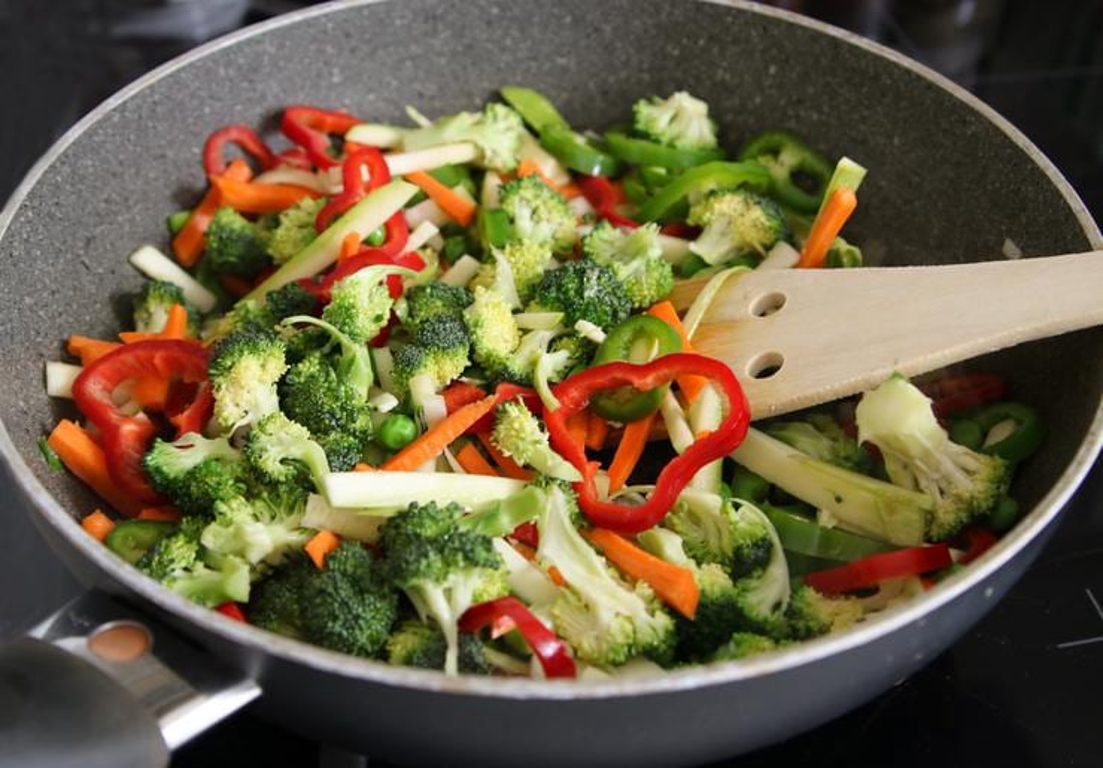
In terms of distance to the camera, which is greater: point (1005, 84) or the carrot stick @ (440, 436)?
point (1005, 84)
Can you tell how far the red bell pepper ring @ (677, 466) is from the camera, in inches? Leave out the unit.
17.2
In terms of distance to the camera, which is greater: point (811, 279) or point (330, 607)?
point (811, 279)
How far from the camera would you say point (257, 424) is, in inches? Leave out the unit.
17.3
From the carrot stick @ (440, 436), how far is the red bell pepper ring @ (677, 466), in inches? Leave out the unit.
2.3
